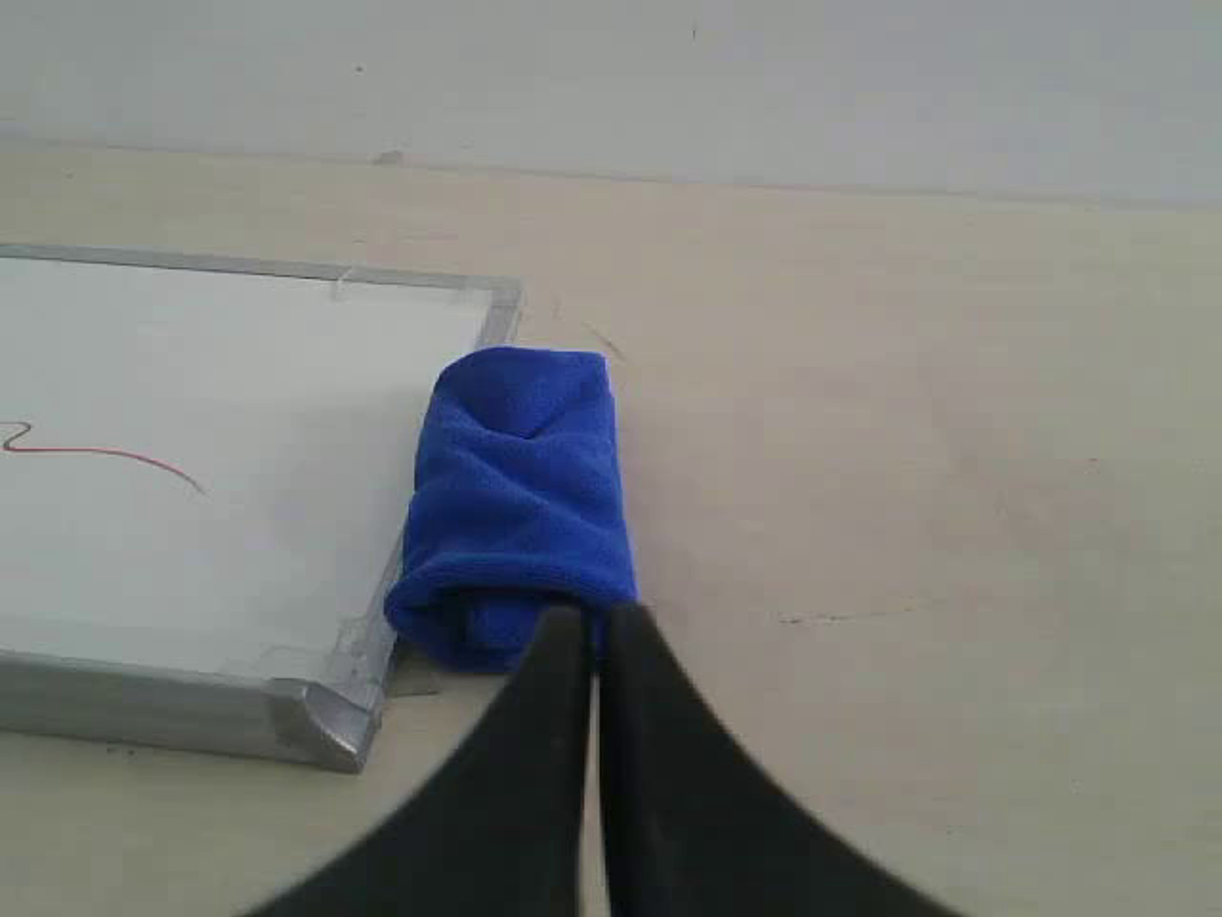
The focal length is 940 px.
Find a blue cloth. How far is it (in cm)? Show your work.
Pixel: (518, 501)
Endpoints: (408, 520), (622, 494)
Size in pixels = sqrt((622 - 408)**2 + (520 - 494)**2) = 216 px
Actual size ~ 7.9 cm
Distance = focal length * actual size / size in pixels = 940 * 7.9 / 216 = 34.4 cm
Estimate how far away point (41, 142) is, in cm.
70.0
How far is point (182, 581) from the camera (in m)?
0.354
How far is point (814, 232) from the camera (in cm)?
60.7
